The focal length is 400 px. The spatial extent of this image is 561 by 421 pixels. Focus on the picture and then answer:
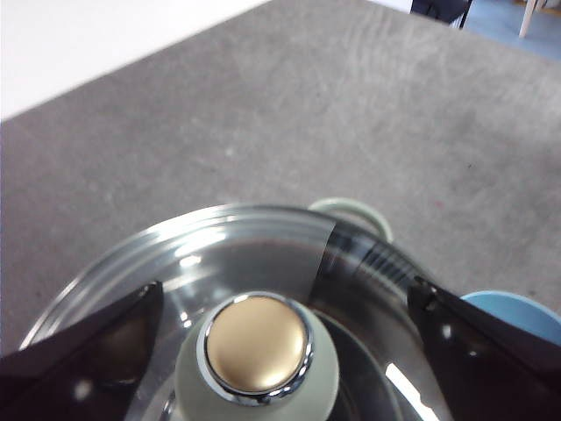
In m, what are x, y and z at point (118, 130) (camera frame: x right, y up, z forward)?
(-0.228, 0.110, 0.542)

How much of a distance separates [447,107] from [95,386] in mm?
603

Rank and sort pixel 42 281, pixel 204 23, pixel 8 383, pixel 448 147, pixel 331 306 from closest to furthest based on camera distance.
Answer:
1. pixel 8 383
2. pixel 331 306
3. pixel 42 281
4. pixel 448 147
5. pixel 204 23

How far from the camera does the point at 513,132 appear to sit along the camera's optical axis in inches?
21.74

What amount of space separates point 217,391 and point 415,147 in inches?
17.86

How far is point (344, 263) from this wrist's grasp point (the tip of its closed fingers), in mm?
136

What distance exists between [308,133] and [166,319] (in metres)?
0.358

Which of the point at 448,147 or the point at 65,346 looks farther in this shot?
the point at 448,147

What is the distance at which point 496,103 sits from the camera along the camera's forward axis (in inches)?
23.53

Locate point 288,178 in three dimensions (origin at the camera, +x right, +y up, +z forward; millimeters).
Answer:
(2, 40, 485)

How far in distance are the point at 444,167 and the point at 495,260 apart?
141mm

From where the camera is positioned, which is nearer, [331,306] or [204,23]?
[331,306]

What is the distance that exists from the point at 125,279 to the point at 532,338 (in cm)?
21.1

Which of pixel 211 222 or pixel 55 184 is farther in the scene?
pixel 55 184

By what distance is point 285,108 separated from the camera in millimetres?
579

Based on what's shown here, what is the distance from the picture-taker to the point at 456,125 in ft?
1.839

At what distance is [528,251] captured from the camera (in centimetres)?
42.1

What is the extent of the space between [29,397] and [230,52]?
0.690m

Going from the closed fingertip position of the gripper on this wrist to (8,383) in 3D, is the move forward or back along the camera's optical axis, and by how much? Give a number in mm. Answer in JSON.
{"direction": "back", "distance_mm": 65}

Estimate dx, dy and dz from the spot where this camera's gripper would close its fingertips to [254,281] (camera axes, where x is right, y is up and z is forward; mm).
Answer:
(-22, -20, 134)

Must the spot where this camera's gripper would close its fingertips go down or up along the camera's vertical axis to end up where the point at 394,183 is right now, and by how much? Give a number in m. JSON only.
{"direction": "up", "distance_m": 0.060}

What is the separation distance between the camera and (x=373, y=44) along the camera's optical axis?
0.711 m

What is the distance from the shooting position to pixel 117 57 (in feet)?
2.112

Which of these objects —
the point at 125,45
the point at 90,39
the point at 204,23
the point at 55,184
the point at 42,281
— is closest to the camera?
the point at 42,281

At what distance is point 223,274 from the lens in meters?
0.263

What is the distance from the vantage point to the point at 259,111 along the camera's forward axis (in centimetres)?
57.3

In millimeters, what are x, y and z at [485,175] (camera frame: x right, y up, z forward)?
(245, 44, 496)
